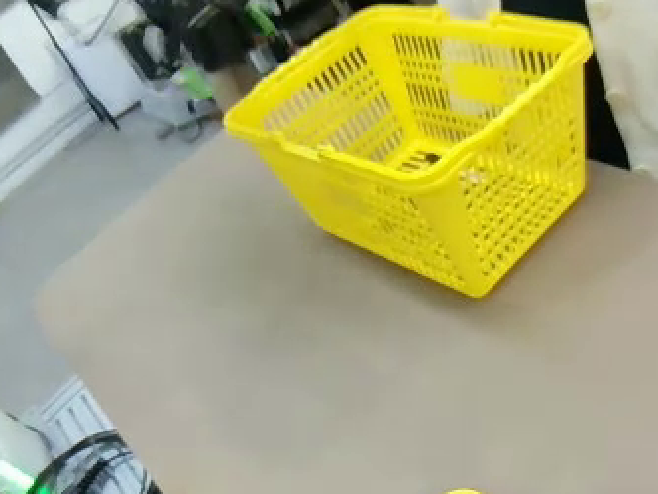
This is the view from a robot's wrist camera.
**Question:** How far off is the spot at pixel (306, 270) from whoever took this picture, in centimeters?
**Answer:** 85.8 cm

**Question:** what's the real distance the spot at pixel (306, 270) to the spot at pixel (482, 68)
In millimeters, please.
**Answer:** 312 mm

